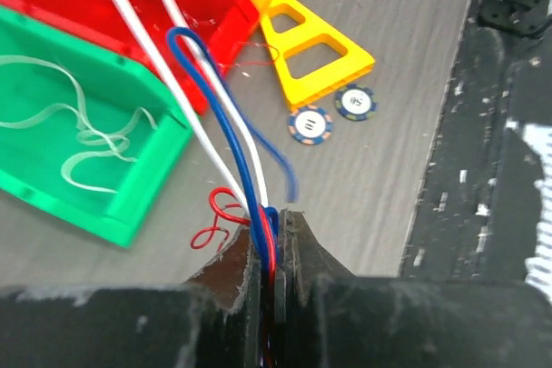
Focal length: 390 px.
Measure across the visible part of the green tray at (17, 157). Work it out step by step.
Actual span ≈ 12.0 cm
Opposite edges: (6, 191), (81, 40)
Span in the image = √((81 - 6)² + (191 - 40)²) = 169 px
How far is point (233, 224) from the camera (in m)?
0.33
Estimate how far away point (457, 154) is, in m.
0.36
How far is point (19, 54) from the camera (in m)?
0.33
